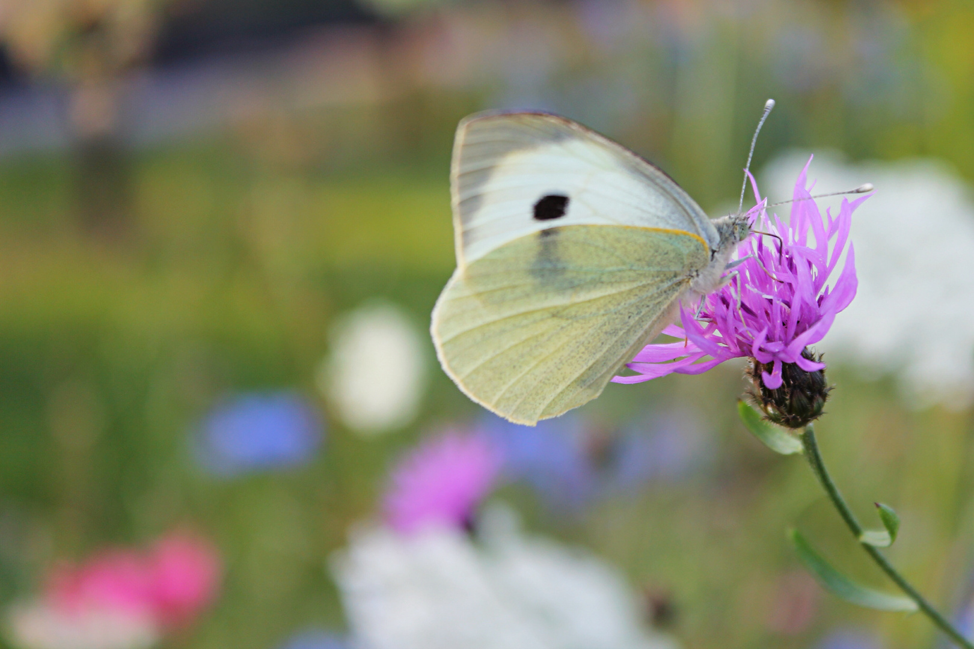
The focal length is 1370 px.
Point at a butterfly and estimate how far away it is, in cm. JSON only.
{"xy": [562, 262], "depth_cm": 14.3}
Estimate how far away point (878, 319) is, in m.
0.175
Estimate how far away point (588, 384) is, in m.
0.135
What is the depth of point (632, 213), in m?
0.141
